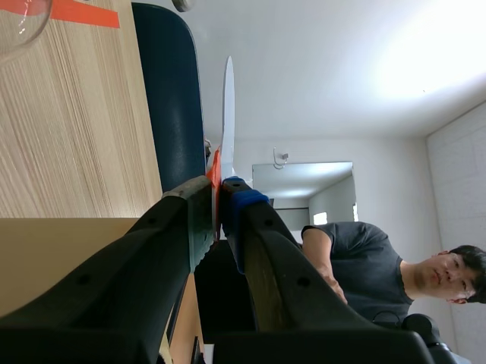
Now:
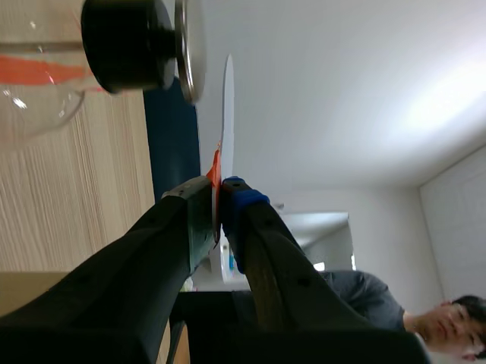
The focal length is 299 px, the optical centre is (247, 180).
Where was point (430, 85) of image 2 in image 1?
[451, 23]
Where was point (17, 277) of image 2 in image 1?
[8, 225]
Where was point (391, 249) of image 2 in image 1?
[393, 199]
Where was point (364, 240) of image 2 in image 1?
[366, 189]
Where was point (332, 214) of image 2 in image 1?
[336, 163]
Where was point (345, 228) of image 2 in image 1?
[349, 178]
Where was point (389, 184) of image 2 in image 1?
[395, 134]
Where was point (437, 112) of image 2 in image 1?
[454, 55]
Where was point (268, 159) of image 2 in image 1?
[272, 108]
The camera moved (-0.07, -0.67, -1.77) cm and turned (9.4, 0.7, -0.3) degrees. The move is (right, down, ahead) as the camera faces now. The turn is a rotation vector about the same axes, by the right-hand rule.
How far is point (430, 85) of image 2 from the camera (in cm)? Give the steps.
Same point in image 1: (451, 23)
Lens distortion: small
Without the rotation = (451, 23) rotated by (-9.4, -0.7, 0.3) degrees = (433, 83)
Disparity in x = 433 - 430 = 3 px, too small to triangulate
Estimated depth ≈ 139.1 cm
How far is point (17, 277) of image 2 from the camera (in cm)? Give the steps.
Same point in image 1: (8, 225)
Lens distortion: small
Without the rotation = (8, 225) rotated by (-9.4, -0.7, 0.3) degrees = (-8, 276)
Disparity in x = -8 - 17 = -25 px
Pixels from centre = -8 - 247 = -255 px
Depth = (focal length * move right - pixels from centre * move ahead) / disparity = (299 * (-0.07) - (-255) * (-1.77)) / (-25) = (-20.93 - 451.35) / (-25) = -472.28 / (-25) = 18.9 cm
